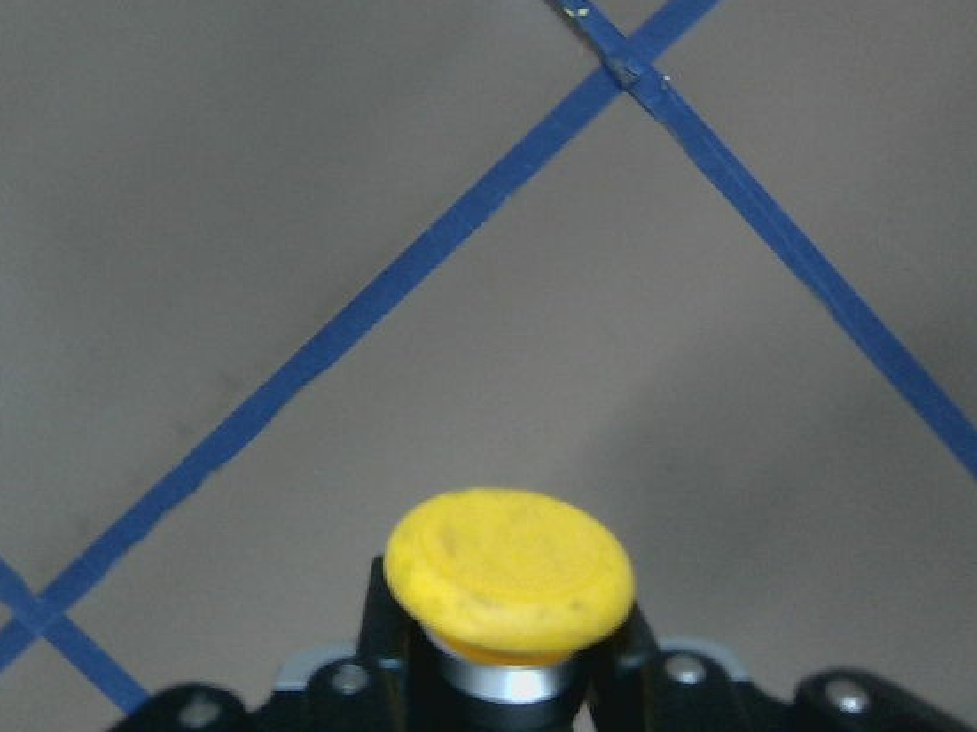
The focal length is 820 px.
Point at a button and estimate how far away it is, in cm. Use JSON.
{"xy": [511, 576], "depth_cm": 12.0}
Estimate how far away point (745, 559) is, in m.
0.251
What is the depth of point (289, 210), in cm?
23.7
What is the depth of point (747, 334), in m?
0.243
